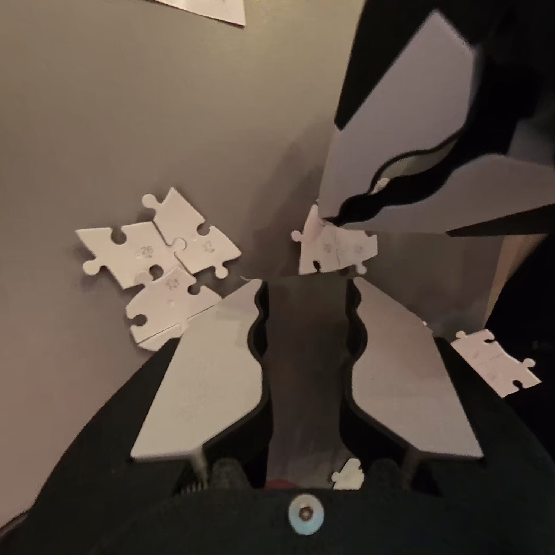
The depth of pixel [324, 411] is 7.0 inches.
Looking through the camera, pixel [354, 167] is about 4.4 inches away.
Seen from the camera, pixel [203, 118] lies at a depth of 5.8 inches.
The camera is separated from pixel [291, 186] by 6.5 inches.
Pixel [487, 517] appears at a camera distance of 1.7 inches.
